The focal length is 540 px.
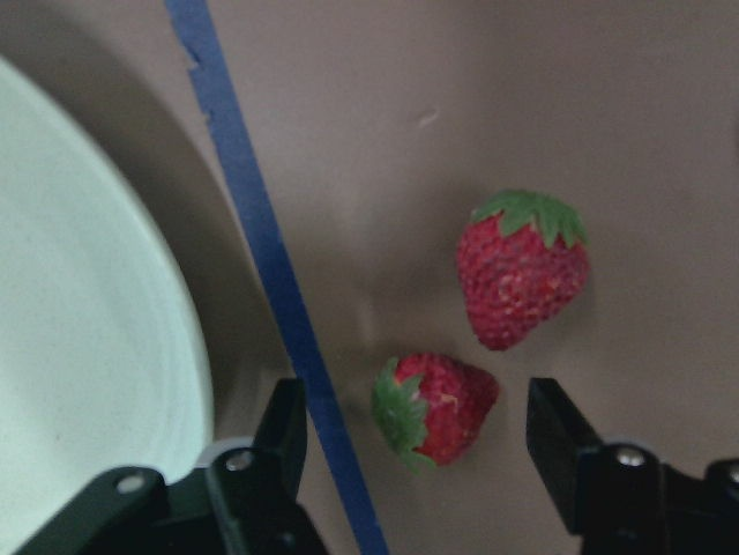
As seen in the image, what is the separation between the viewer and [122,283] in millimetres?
144

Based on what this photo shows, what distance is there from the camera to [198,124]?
5.44 inches

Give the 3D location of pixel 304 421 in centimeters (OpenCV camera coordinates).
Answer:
(-2.2, 4.2, 15.6)

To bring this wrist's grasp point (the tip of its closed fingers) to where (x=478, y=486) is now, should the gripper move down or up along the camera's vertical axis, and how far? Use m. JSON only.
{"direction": "down", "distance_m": 0.033}

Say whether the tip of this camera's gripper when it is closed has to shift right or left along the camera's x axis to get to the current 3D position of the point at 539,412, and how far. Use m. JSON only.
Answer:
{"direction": "right", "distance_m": 0.032}

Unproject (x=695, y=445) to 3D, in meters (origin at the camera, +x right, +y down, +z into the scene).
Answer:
(0.105, 0.056, 0.178)

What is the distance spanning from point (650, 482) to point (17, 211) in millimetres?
160

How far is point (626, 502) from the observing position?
3.58 inches

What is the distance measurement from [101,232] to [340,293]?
64 millimetres

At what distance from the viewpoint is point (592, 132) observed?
0.461 ft

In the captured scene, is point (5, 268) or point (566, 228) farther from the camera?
point (5, 268)

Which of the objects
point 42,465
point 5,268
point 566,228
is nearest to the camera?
point 566,228

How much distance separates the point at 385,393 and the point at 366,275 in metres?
0.033

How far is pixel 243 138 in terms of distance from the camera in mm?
140

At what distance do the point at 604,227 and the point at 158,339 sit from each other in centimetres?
12.6

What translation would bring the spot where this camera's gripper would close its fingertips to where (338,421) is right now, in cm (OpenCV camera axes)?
(-2.4, 0.8, 1.3)

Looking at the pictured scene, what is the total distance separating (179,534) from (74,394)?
0.273 feet

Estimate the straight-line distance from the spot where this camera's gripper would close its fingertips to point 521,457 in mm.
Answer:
46

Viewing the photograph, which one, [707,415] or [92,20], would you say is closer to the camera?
[92,20]

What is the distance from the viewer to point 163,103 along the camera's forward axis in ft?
0.446

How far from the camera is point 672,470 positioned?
4.19 inches

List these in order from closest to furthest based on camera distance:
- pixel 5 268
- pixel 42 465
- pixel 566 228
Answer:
pixel 566 228
pixel 5 268
pixel 42 465

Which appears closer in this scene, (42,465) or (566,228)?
(566,228)

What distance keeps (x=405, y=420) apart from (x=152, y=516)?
65 millimetres

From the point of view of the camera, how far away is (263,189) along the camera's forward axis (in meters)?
0.144

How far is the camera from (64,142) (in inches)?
4.88

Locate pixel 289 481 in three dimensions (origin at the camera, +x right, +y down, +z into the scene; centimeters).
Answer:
(-2.1, 4.8, 12.7)
